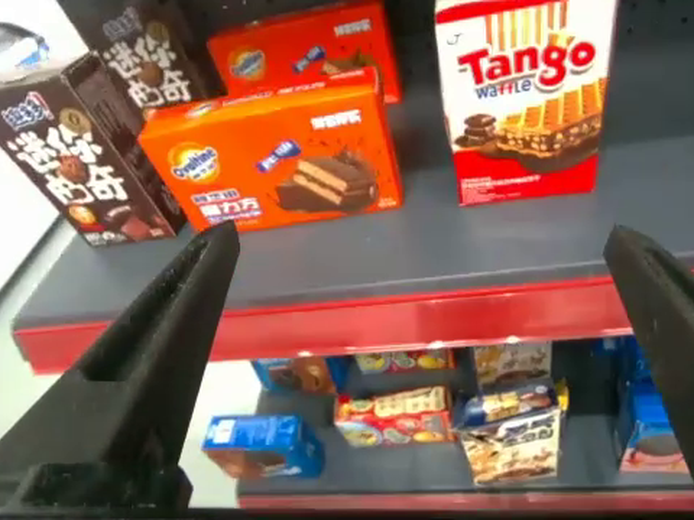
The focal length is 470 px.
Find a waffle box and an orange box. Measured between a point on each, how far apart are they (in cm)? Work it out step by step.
Waffle box: pixel (524, 49), depth ≈ 27.5 cm
Orange box: pixel (295, 48), depth ≈ 45.7 cm
Offset across the image ≈ 18.8 cm
Depth offset = 45.7 − 27.5 = 18.2 cm
Straight-line distance = √(offset across the image² + depth offset²) = √(18.8² + 18.2²) = 26.2 cm
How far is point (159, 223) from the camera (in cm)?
41.1
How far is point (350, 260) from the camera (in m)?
0.344
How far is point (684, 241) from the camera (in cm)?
29.3
